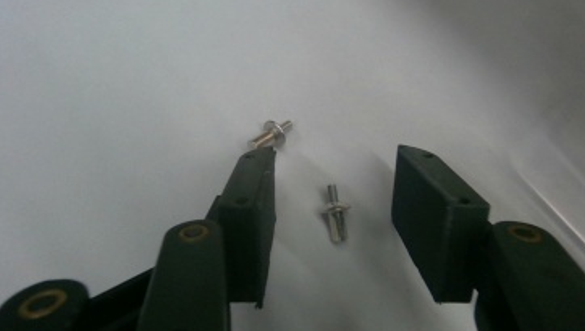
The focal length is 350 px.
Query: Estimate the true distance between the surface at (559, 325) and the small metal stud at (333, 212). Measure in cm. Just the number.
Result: 6.8
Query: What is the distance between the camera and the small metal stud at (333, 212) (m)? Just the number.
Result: 0.109
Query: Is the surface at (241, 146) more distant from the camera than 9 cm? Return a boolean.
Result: True
